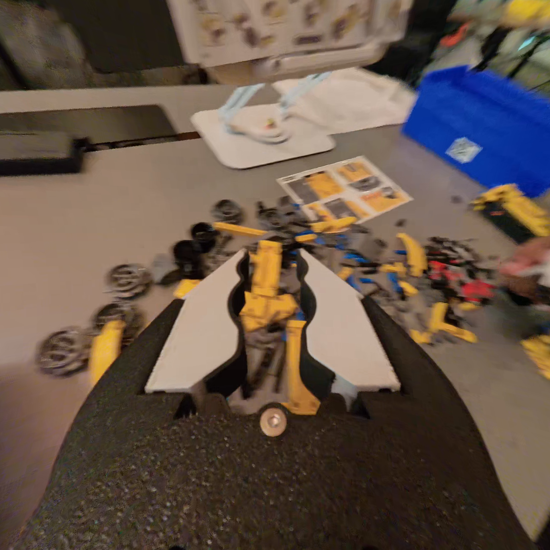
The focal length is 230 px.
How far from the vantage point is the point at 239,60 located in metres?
0.221

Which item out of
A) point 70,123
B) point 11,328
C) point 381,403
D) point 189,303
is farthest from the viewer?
point 70,123

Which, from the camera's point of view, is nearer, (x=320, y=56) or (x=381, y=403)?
(x=381, y=403)

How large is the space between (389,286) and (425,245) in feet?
0.370

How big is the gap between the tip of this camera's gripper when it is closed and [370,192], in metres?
0.308

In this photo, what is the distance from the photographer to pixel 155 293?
9.35 inches

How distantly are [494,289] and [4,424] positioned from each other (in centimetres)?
53.0

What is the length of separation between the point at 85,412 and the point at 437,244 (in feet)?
1.364

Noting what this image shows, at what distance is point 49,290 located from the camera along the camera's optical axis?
221mm

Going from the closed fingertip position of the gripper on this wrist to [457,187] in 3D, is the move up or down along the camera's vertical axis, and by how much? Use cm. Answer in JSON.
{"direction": "up", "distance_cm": 15.2}

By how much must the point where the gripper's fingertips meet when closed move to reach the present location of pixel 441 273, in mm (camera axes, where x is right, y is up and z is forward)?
(223, -12, 157)

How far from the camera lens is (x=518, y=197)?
1.234ft

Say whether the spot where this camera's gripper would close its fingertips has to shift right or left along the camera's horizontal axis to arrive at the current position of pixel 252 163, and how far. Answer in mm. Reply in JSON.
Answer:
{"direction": "left", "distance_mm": 35}

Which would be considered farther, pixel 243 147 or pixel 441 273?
pixel 243 147

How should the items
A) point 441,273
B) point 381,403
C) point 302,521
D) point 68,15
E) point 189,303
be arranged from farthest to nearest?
point 441,273
point 68,15
point 189,303
point 381,403
point 302,521

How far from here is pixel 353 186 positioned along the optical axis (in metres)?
0.387

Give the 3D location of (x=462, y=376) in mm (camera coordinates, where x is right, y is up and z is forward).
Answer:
(200, -109, 246)

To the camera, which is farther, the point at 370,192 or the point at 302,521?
the point at 370,192

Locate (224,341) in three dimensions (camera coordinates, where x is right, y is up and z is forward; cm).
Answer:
(-1.7, -2.2, 7.5)

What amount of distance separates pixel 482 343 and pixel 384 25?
438 millimetres

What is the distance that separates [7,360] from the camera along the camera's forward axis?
7.41 inches

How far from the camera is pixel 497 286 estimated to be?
0.322m

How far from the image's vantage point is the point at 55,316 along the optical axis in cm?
21.1

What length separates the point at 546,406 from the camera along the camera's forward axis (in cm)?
24.4

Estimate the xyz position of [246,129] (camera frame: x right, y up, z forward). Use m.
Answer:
(-0.049, 0.253, 0.400)

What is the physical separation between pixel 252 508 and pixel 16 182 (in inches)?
16.36

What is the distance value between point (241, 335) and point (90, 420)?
0.139 feet
